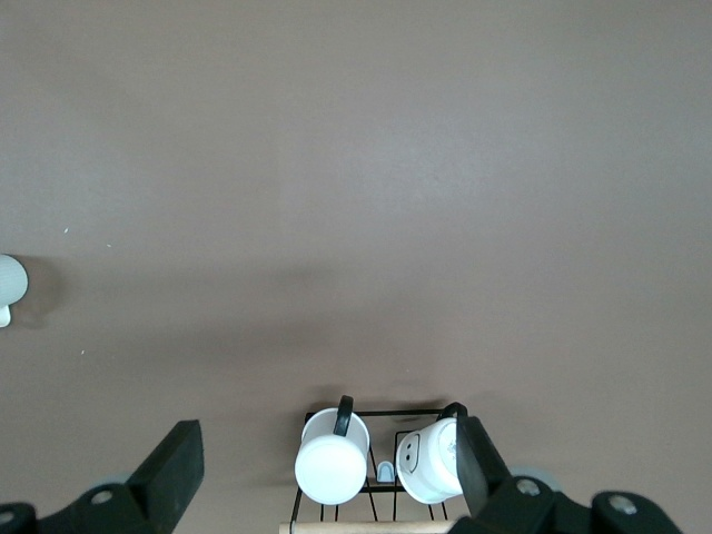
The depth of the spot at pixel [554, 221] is 61.1 cm.
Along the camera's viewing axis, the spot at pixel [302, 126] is 59.6 cm out.
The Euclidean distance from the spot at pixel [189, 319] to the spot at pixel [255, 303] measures 10.2 cm.
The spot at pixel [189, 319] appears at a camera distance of 63.5 cm.
